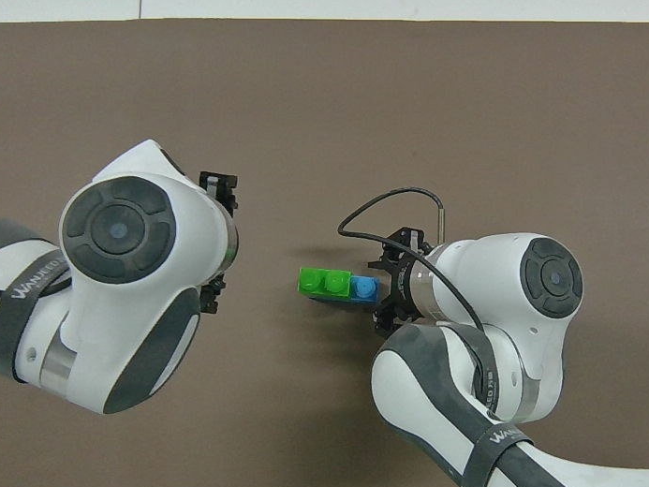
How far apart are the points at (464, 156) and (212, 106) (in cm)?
35.5
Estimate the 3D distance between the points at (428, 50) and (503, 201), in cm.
23.7
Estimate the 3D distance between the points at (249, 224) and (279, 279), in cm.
8.9
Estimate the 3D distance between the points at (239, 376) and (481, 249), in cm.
42.2
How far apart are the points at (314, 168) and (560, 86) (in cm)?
35.9
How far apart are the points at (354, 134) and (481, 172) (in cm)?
18.3
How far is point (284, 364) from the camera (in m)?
0.846
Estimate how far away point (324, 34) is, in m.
0.894
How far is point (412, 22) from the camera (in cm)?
89.9
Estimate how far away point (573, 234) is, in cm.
86.9
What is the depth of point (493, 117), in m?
0.885
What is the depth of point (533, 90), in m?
0.888
